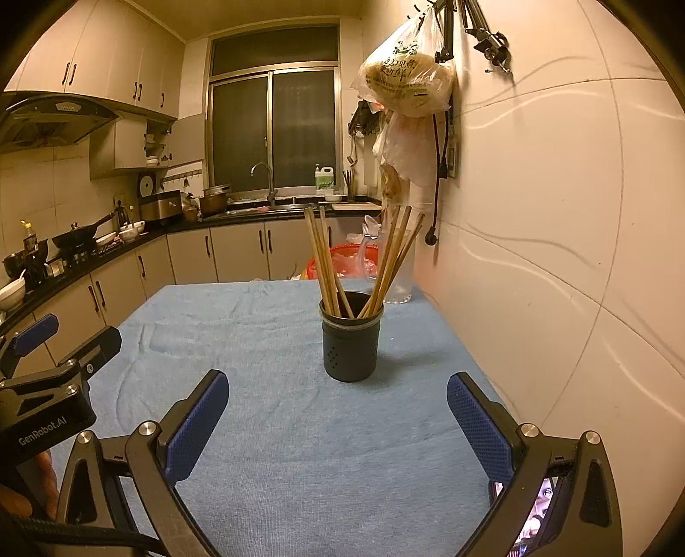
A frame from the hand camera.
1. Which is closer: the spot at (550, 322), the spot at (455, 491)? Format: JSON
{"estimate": "spot at (455, 491)"}
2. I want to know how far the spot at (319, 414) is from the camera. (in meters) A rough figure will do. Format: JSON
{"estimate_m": 0.29}
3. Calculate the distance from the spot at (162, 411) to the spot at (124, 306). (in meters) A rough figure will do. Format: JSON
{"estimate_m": 1.19}
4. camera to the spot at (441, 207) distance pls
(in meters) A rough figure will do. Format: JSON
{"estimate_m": 0.68}
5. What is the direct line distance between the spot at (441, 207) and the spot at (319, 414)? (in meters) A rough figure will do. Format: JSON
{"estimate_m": 0.64}
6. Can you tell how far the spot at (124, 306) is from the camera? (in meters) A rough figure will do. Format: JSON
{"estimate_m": 1.04}
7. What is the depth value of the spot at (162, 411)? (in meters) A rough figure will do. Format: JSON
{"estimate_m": 0.26}
